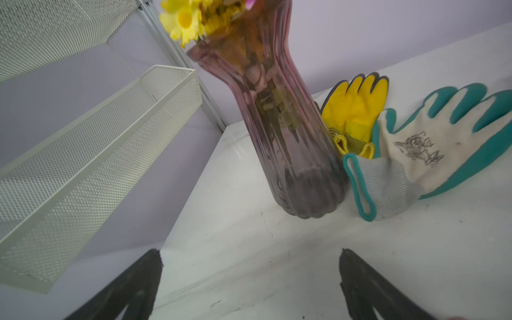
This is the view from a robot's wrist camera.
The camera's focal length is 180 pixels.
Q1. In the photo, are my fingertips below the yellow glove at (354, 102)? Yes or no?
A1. Yes.

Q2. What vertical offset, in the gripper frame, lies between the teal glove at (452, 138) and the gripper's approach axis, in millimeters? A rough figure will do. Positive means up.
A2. 19

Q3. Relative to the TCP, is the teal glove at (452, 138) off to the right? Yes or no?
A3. Yes.

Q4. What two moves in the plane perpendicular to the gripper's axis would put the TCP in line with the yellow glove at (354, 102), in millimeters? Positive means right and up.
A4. 179, 26

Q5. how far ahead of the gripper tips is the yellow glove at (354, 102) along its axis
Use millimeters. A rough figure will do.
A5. 257

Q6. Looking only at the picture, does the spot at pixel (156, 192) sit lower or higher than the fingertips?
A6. Higher.

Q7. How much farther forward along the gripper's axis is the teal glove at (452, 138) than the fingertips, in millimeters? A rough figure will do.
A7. 118

